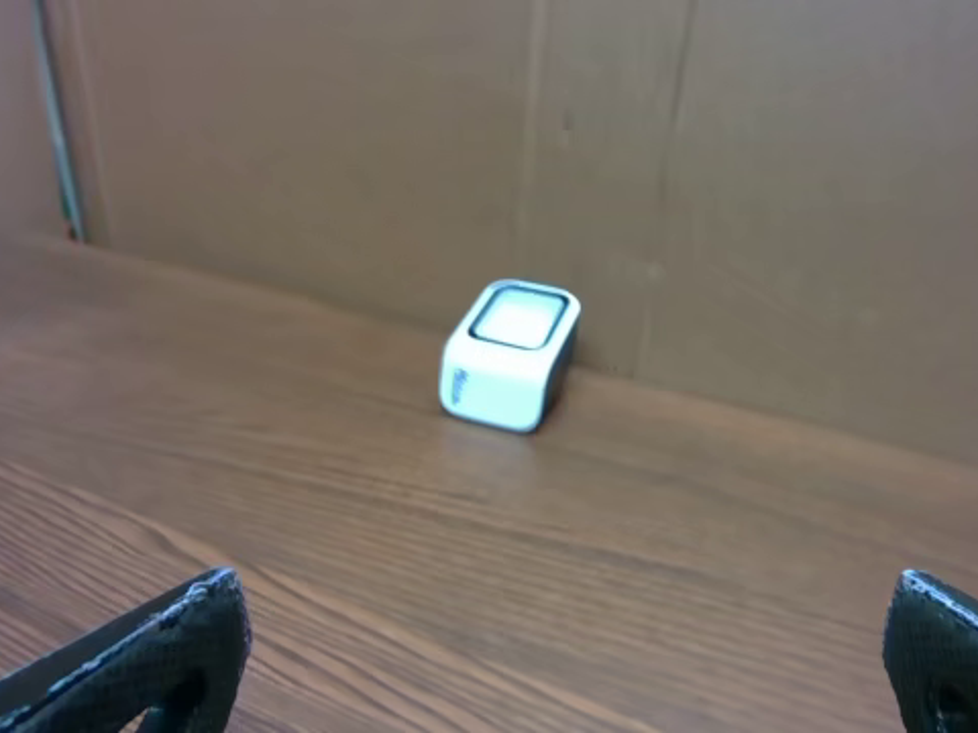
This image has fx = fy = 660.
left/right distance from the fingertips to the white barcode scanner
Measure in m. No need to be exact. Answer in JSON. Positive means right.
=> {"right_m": -0.05}
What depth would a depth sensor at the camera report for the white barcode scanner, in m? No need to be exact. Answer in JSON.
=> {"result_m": 0.53}
